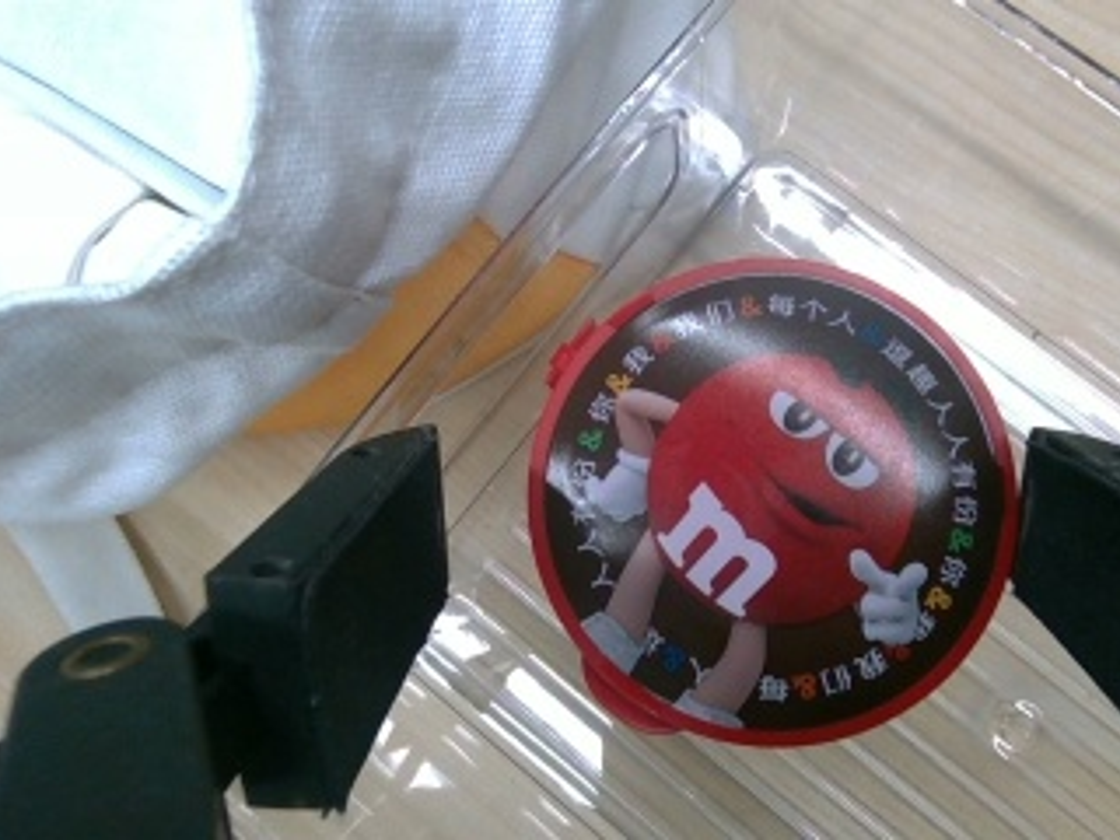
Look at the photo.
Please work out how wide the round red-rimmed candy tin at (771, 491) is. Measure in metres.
0.057 metres
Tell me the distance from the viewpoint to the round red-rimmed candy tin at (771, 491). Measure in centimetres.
9.8 centimetres
